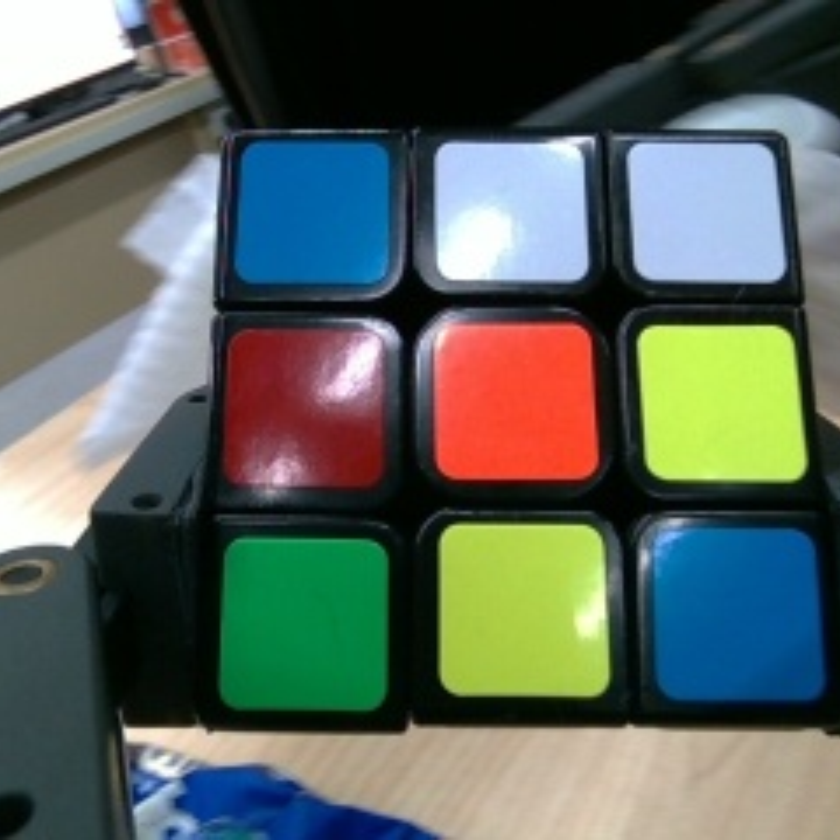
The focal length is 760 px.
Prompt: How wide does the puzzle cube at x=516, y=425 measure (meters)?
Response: Approx. 0.060 meters.

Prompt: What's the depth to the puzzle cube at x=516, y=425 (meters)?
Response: Approx. 0.075 meters.

